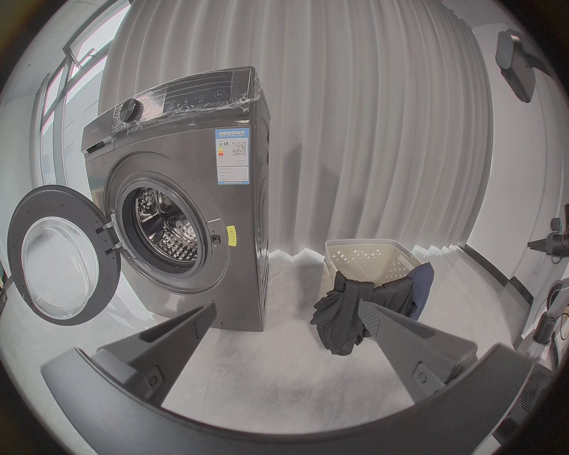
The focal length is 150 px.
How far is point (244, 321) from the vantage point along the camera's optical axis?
0.53 m

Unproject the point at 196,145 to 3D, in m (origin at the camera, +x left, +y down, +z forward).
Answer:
(0.180, -0.169, 0.268)

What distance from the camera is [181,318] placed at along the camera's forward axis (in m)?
0.07

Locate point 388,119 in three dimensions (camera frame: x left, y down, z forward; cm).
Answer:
(-63.7, -65.8, 70.0)

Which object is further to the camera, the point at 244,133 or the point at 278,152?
the point at 278,152

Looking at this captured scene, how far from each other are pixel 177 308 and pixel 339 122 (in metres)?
1.21

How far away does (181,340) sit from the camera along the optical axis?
0.06 m

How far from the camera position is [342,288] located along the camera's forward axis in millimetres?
413

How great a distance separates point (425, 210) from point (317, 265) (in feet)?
3.21

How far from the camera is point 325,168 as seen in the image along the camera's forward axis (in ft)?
2.86

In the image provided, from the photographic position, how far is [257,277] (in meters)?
0.43

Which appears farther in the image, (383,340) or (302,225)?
(302,225)

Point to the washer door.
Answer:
(59, 254)

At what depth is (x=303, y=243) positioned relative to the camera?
1129 millimetres

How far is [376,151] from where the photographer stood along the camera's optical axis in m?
0.75

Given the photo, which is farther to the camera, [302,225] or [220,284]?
[302,225]

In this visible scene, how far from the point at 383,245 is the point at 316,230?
492 millimetres

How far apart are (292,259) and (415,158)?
111.9 centimetres
